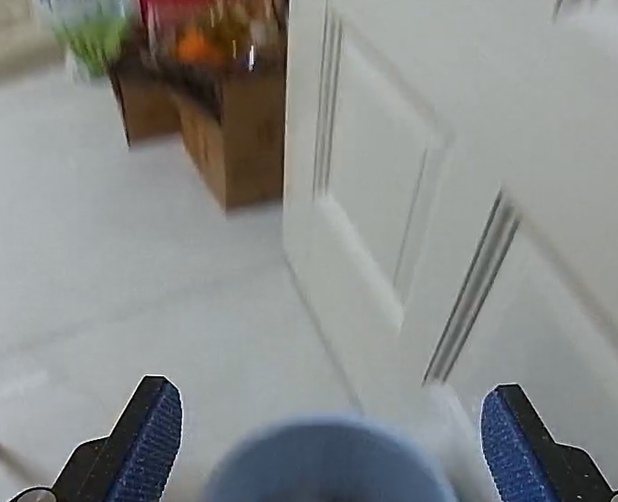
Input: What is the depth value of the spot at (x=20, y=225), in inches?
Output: 39.9 inches
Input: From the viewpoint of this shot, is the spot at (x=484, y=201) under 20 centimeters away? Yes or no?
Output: No
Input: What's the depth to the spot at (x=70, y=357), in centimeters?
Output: 84.0 centimeters
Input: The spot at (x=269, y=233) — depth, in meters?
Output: 1.035 meters
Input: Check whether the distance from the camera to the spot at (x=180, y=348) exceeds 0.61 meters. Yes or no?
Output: Yes
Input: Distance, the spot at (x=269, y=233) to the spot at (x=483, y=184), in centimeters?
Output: 73.3 centimeters
